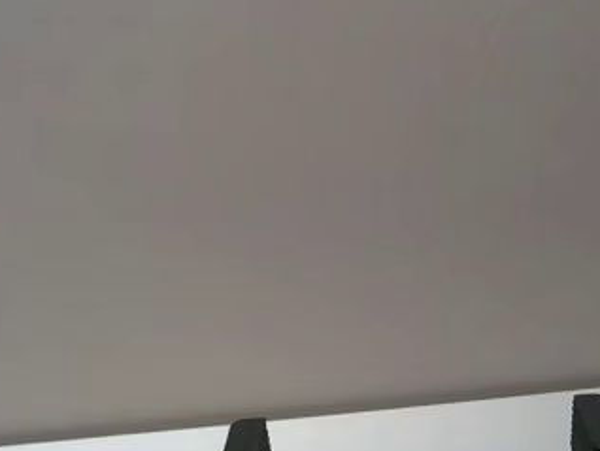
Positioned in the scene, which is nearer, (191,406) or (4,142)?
(4,142)

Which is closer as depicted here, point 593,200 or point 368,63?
point 368,63

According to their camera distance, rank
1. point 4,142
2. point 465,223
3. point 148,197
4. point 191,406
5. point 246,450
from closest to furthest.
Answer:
point 246,450 → point 4,142 → point 148,197 → point 465,223 → point 191,406

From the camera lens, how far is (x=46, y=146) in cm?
38.6

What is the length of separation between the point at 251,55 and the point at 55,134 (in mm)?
104

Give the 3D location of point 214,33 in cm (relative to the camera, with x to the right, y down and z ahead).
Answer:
(-4.2, -9.5, 37.1)

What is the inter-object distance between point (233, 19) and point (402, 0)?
8.7cm

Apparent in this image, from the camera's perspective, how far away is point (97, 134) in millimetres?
387

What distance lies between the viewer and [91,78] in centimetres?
37.3

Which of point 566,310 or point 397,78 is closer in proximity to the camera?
point 397,78

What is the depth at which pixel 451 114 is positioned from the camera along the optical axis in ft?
1.36

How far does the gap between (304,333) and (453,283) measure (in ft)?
0.33

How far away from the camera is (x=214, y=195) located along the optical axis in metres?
0.41

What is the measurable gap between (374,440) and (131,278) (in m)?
0.18

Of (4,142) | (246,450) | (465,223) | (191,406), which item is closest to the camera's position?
(246,450)

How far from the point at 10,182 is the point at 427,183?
0.22m

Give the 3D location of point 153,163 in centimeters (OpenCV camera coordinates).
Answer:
(-7.5, -3.3, 40.0)

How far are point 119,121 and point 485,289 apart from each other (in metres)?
0.25

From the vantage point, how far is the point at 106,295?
1.424 ft

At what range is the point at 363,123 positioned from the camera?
1.338 feet

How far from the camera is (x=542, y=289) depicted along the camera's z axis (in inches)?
19.25

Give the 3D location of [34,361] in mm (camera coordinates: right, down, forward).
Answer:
(-148, 76, 447)

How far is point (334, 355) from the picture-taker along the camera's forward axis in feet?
1.59
